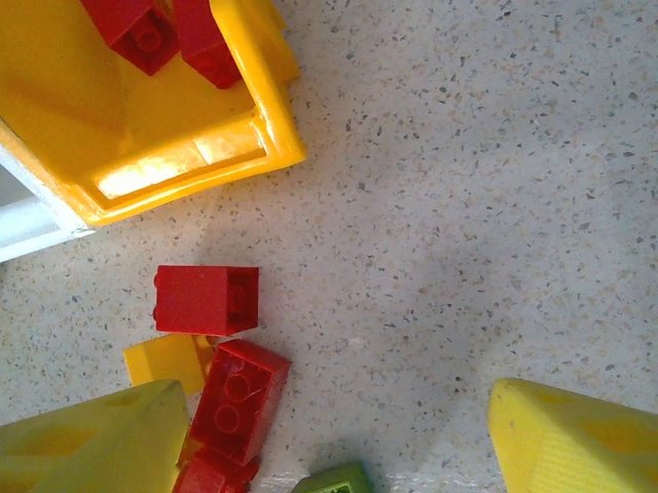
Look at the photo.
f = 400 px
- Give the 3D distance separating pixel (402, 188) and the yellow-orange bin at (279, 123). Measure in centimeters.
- approx 6.6 centimetres
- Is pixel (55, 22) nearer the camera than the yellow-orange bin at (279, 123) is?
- No.
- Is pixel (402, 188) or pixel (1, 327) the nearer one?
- It's pixel (402, 188).
